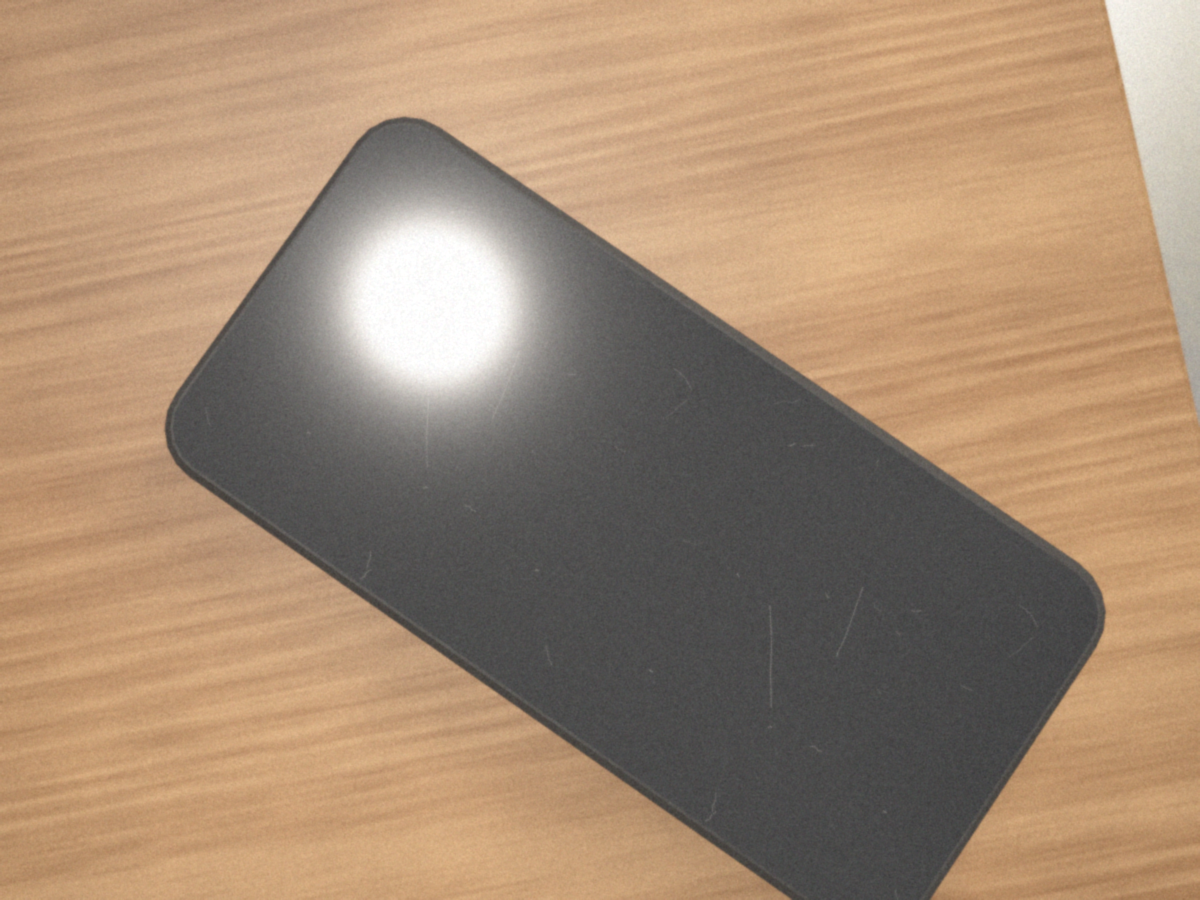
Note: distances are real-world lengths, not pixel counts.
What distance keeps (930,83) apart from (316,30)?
0.109 m

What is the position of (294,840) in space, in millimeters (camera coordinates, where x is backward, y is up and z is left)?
(-207, -66, 52)

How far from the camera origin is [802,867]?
7.82 inches

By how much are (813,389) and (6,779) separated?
15.1cm

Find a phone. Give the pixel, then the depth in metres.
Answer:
(635, 522), 0.202 metres

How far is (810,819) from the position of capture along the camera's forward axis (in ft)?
0.654

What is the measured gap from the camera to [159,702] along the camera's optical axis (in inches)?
8.21

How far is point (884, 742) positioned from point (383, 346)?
105 mm

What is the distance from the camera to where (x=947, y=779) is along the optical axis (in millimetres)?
200

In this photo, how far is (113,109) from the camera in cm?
21.5

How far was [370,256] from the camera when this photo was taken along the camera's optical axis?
20.5 centimetres

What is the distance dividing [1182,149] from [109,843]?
114.9 centimetres

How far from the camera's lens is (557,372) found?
20.4 centimetres

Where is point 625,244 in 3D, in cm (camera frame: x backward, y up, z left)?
(-21.4, 3.6, -0.4)

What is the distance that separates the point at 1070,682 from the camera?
0.202 meters
